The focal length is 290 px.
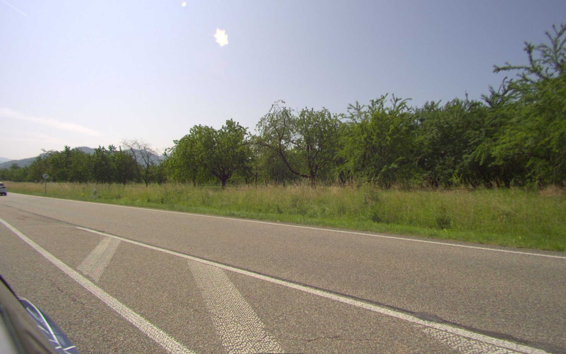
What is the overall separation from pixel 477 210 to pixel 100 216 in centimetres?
1471

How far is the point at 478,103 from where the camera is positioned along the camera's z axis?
21.1m

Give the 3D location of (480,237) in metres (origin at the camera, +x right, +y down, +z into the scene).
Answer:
(4.79, 1.41, 6.97)

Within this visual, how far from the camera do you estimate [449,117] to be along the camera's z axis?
70.9 ft

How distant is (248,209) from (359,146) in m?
8.99

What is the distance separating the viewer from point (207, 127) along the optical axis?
87.5 feet

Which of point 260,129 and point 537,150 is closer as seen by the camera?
point 537,150

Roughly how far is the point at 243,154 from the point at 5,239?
23.2 metres

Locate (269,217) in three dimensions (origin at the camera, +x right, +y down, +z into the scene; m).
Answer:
(-0.34, 1.53, 11.20)

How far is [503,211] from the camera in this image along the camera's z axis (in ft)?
28.8

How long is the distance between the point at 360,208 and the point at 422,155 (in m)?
11.5

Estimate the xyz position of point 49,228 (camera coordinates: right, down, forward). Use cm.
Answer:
(-737, 165, 946)

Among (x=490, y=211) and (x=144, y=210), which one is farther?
(x=144, y=210)

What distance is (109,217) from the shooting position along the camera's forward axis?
12.4 m

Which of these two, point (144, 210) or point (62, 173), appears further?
point (62, 173)

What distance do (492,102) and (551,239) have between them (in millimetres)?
21646

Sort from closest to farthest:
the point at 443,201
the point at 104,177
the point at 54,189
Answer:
the point at 443,201 → the point at 54,189 → the point at 104,177

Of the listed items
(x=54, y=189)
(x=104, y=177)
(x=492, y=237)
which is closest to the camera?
(x=492, y=237)

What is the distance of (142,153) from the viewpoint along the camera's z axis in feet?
199

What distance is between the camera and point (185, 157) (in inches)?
1016

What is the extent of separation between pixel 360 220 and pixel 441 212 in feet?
8.50

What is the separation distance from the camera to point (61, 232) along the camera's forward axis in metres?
8.81

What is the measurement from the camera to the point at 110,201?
20.9 metres
